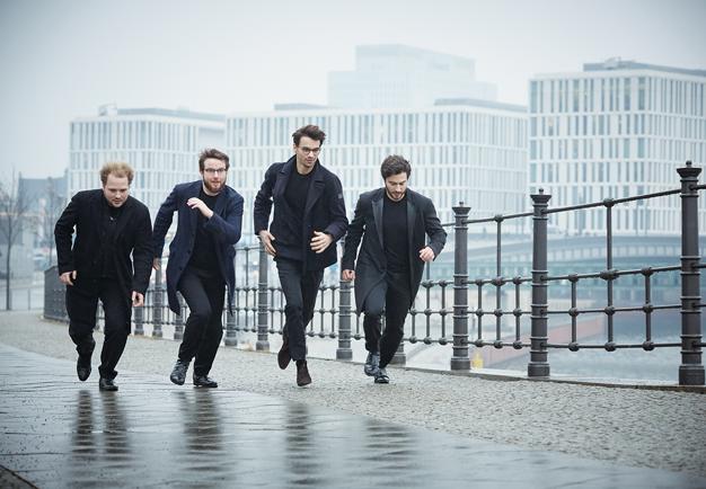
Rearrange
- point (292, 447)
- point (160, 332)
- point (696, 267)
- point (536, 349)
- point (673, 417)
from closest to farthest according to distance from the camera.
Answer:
point (292, 447)
point (673, 417)
point (696, 267)
point (536, 349)
point (160, 332)

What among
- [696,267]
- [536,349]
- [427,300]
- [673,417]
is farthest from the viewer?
[427,300]

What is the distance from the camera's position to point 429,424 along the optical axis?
8555mm

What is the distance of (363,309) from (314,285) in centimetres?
45

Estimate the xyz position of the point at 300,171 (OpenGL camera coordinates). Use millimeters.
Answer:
(-369, 512, -11461)

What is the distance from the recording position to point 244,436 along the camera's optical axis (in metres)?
7.84

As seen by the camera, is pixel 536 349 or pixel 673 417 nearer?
pixel 673 417

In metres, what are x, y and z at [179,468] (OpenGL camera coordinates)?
(-0.70, -0.91, -6.61)

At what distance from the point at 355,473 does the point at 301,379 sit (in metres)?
5.24

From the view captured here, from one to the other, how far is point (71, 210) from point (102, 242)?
0.98ft

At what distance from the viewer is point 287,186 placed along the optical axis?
37.7 ft

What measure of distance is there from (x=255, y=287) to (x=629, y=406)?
38.4ft

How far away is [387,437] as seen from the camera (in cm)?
776

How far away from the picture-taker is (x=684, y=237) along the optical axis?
11.1 meters

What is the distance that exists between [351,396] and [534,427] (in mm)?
2640

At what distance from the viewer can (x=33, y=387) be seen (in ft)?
37.2

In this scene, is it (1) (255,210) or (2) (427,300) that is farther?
(2) (427,300)

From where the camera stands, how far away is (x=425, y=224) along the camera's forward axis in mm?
11844

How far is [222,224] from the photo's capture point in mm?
10977

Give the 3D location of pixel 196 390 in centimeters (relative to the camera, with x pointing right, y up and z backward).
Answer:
(-107, -100, -1110)

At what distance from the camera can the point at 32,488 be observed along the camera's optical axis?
19.8 ft

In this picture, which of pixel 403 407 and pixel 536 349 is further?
pixel 536 349

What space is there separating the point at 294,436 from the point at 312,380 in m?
4.82
